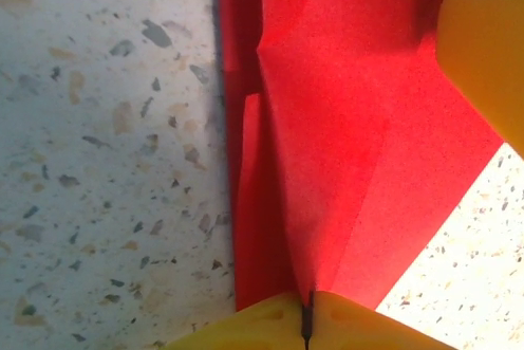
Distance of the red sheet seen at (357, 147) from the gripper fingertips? The separation between the fingertips and the red sheet measures 0.040 m.
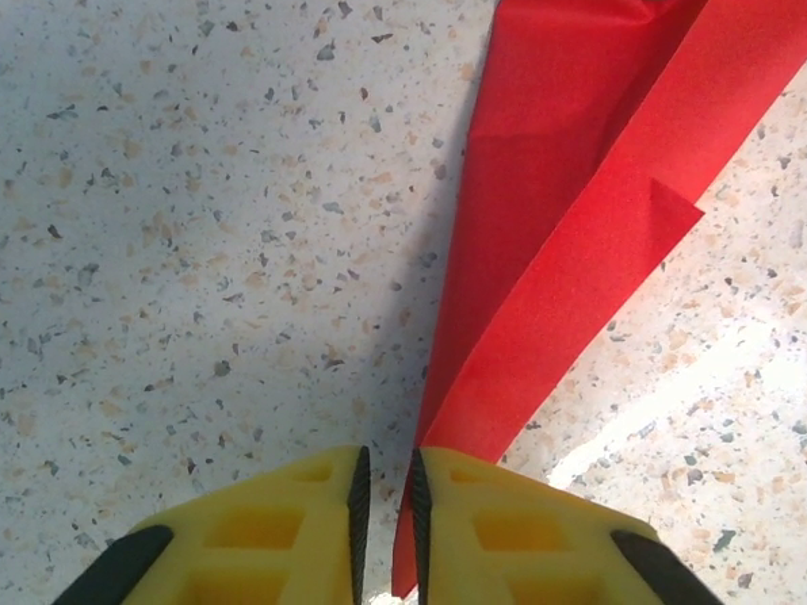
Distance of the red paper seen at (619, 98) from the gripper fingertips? The separation between the fingertips and the red paper measures 0.085 m.
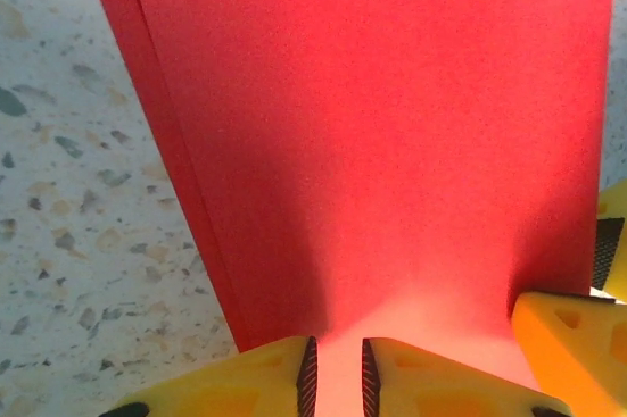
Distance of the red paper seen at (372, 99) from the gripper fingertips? The separation between the fingertips and the red paper measures 0.054 m.
